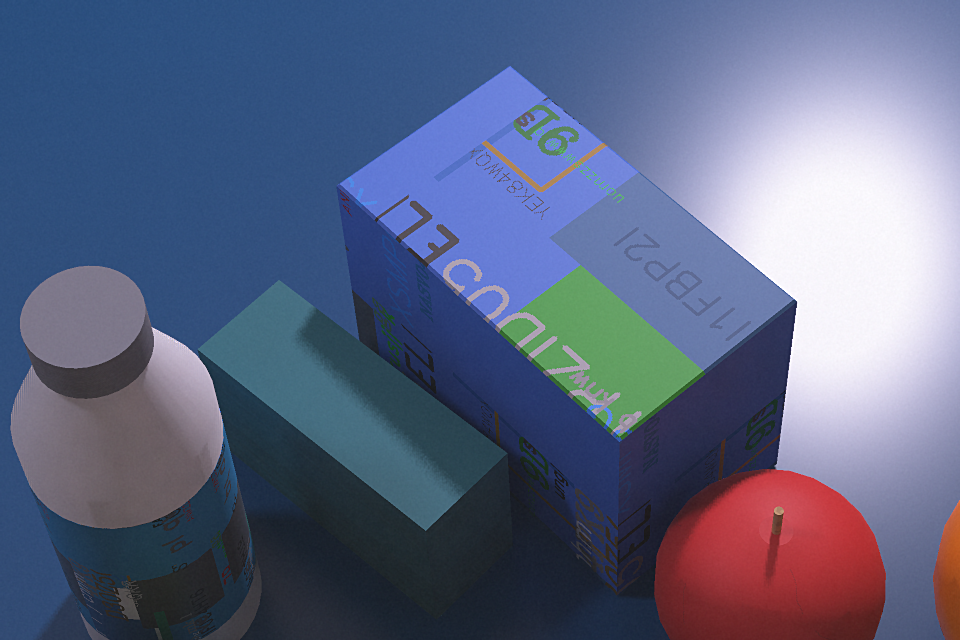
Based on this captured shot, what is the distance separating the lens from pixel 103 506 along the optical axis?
1.815ft

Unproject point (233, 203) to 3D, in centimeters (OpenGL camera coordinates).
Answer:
(-8.0, 3.8, -72.6)

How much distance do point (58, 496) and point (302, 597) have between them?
0.353ft

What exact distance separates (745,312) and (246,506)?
0.166m

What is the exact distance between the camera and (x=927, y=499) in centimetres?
65.1

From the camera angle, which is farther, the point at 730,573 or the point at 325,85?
the point at 325,85

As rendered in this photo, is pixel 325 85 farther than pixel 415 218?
Yes

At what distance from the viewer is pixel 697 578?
1.915ft

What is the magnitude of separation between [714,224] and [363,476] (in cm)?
16.8

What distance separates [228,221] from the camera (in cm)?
72.2

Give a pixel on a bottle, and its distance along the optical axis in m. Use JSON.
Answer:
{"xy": [131, 466], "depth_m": 0.547}

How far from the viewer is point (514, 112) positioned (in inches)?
24.94

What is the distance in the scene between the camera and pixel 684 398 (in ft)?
1.905

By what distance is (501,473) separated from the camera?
2.006ft

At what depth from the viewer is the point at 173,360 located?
55.4 cm

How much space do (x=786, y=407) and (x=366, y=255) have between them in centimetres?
13.7

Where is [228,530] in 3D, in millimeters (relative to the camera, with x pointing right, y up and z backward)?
(-67, -56, -595)

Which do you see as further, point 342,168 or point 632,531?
point 342,168
